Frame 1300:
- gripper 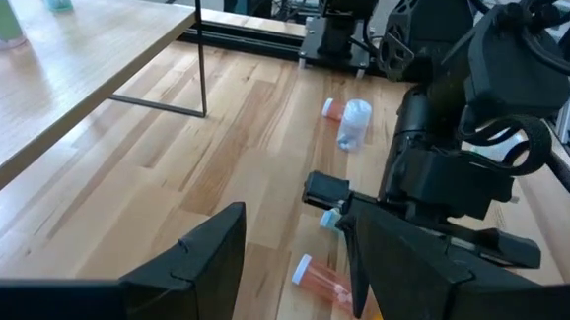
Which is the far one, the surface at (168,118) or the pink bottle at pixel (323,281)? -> surface at (168,118)
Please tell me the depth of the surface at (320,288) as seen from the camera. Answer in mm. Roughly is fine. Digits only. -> 283
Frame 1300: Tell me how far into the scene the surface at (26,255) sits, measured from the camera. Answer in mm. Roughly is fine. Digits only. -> 276
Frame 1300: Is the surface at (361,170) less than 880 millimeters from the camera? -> yes
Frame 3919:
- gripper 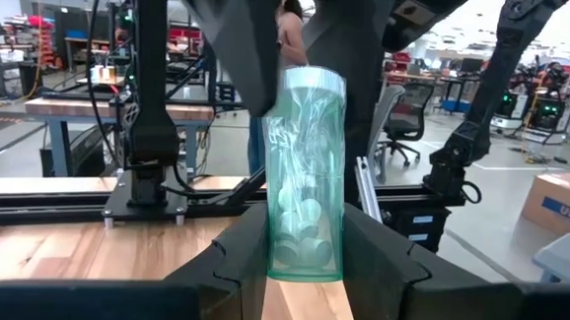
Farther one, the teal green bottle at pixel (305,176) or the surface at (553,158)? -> surface at (553,158)
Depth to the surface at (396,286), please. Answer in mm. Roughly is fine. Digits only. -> 64
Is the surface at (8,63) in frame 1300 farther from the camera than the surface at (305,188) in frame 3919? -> yes
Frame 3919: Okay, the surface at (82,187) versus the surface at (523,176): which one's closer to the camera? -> surface at (82,187)
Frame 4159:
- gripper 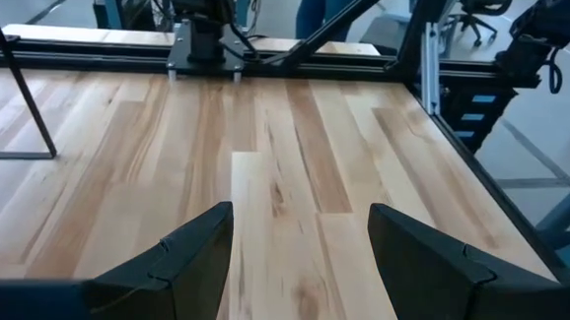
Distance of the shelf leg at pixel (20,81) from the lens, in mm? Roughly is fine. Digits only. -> 298
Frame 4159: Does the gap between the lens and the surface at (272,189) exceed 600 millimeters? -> no
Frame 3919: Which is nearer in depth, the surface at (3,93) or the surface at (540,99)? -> surface at (3,93)
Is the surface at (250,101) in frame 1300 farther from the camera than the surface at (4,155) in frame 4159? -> yes
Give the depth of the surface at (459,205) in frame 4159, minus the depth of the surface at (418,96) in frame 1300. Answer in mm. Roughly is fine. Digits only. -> 114
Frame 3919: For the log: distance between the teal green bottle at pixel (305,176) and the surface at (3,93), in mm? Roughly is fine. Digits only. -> 5549
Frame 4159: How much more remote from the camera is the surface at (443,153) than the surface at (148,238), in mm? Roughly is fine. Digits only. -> 150
